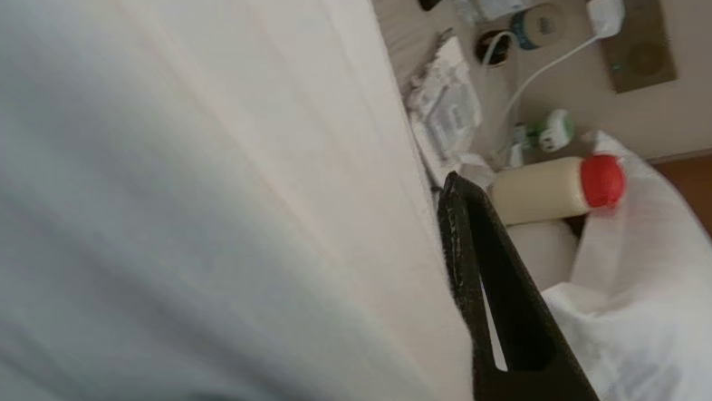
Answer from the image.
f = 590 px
* **nearer item, the red-capped bottle at (559, 188) vs the surface at (630, 396):** The surface at (630, 396).
* **lens-to-surface at (613, 292) distance:** 0.615 meters.
* **the surface at (666, 363) z-depth:** 0.614 meters.
* **farther one between the surface at (564, 78) and the surface at (408, 60):** The surface at (564, 78).
* **the surface at (617, 307) or the surface at (602, 102) nearer camera:** The surface at (617, 307).
* **true distance the red-capped bottle at (559, 188) to the surface at (408, 60):** 0.272 meters.
* **3D dist the surface at (613, 292) to the surface at (602, 102):** 0.418 meters.
